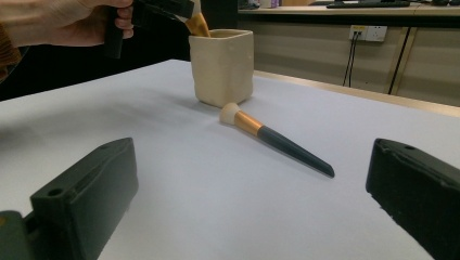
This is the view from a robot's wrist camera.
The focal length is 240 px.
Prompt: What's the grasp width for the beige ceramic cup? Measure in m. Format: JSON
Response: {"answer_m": 0.096}

